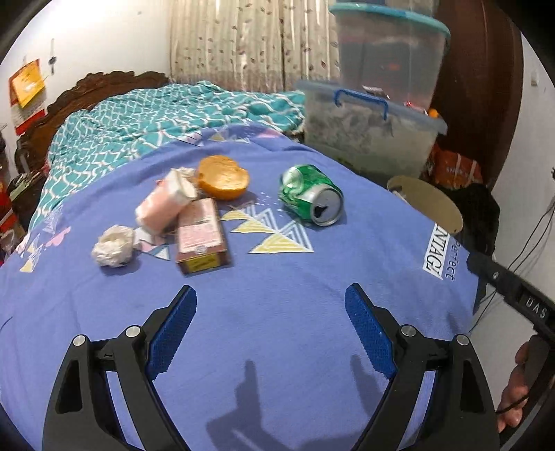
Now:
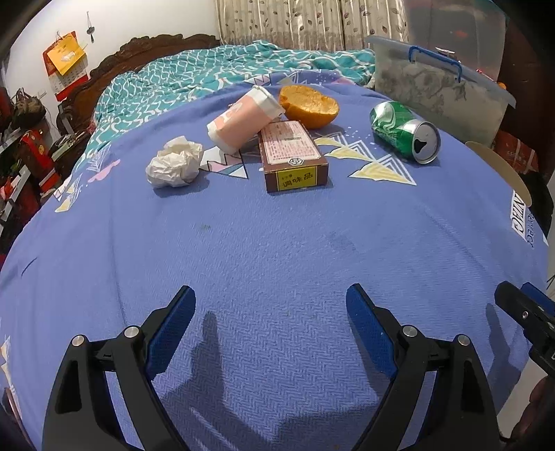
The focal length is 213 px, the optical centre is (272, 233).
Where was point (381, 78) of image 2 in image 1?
[309, 123]
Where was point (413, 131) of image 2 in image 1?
[311, 200]
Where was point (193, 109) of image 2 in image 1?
[130, 174]
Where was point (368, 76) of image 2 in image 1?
[300, 119]
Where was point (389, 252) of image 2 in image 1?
[274, 321]
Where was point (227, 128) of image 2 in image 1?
[149, 216]
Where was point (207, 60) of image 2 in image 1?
[154, 101]
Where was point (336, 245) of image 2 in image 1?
[230, 318]
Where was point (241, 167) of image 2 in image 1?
[165, 248]
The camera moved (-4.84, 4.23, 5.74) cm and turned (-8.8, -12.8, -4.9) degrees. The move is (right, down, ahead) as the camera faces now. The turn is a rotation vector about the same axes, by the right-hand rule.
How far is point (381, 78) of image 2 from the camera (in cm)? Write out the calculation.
Same point in image 1: (309, 123)
Lens distortion: too large to triangulate
Estimated depth: about 45.2 cm
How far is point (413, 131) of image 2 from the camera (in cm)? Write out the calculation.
Same point in image 1: (311, 200)
Lens distortion: too large to triangulate
Estimated depth: about 18.5 cm
